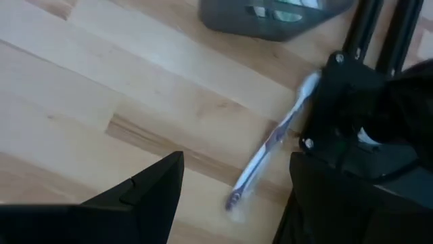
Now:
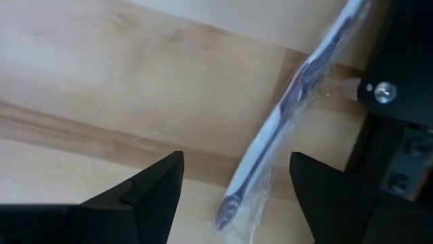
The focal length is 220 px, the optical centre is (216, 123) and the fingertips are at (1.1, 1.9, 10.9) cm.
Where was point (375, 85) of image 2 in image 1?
[305, 139]
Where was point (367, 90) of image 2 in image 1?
[302, 141]
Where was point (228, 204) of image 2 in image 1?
[234, 195]
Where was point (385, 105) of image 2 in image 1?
[309, 148]
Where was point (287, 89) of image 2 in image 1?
[269, 136]
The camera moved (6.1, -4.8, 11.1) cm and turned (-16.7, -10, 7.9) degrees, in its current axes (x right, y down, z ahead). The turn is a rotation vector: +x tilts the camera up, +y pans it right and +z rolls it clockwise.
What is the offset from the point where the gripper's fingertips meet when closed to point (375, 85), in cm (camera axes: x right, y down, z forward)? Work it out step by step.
In image 1: (305, 139)
Lens distortion: small
With the camera's turn undone = (305, 139) rotated by (16.7, 10, -7.9) degrees = (354, 55)
Parallax in y = 55 − 85 = -30 px
Pixels from centre = 55 − 123 = -68 px
Depth = (focal length × move down − pixels from centre × move ahead) / parallax = (220 × (-4.8) − (-68) × 11.1) / (-30) = (-1056 − (-754.8)) / (-30) = -301.2 / (-30) = 10.0 cm
Right of the camera = (x − centre x) × depth / focal length = (375 − 216) × 10.0 / 220 = 7.2 cm
Down from the camera = (y − centre y) × depth / focal length = (85 − 123) × 10.0 / 220 = -1.7 cm
From the fingertips = (right, down, depth) − fingertips = (7.2, -1.7, 10.0) − (1.1, 1.9, 10.9) = (6.1, -3.6, -0.9) cm
Between the fingers? no
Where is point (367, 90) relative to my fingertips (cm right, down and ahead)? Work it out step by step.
In image 1: (302, 141)
Lens distortion: small
With the camera's turn undone = (302, 141) rotated by (16.7, 10, -7.9) degrees = (351, 58)
Parallax in y = 58 − 90 = -32 px
Pixels from centre = 58 − 123 = -65 px
Depth = (focal length × move down − pixels from centre × move ahead) / parallax = (220 × (-4.8) − (-65) × 11.1) / (-32) = (-1056 − (-721.5)) / (-32) = -334.5 / (-32) = 10.5 cm
Right of the camera = (x − centre x) × depth / focal length = (367 − 216) × 10.5 / 220 = 7.2 cm
Down from the camera = (y − centre y) × depth / focal length = (90 − 123) × 10.5 / 220 = -1.6 cm
From the fingertips = (right, down, depth) − fingertips = (7.2, -1.6, 10.5) − (1.1, 1.9, 10.9) = (6.1, -3.5, -0.4) cm
Between the fingers? no
